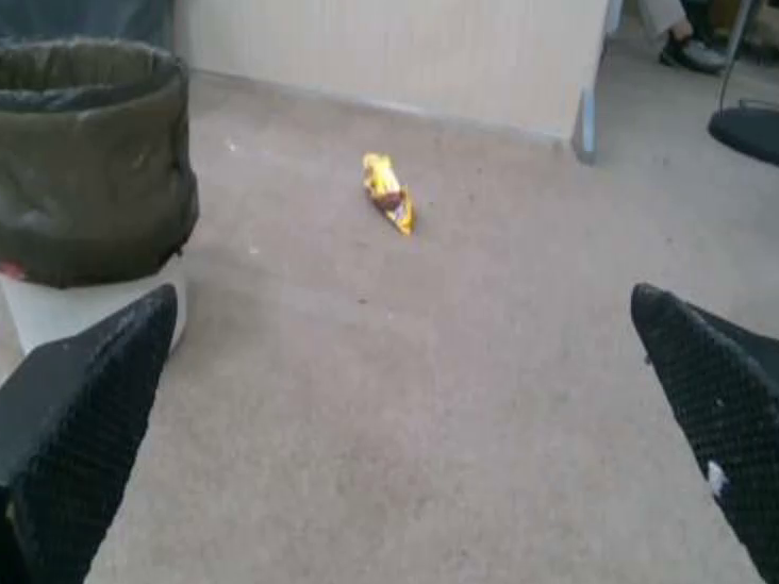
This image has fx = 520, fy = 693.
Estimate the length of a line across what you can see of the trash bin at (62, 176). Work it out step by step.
True size: about 27.8 cm
Opposite edges: (50, 40), (72, 288)
Size in the image = sqrt((72 - 50)^2 + (288 - 40)^2) = 249 px
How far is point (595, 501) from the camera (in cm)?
55.1
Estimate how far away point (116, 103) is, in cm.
48.6
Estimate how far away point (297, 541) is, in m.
0.488
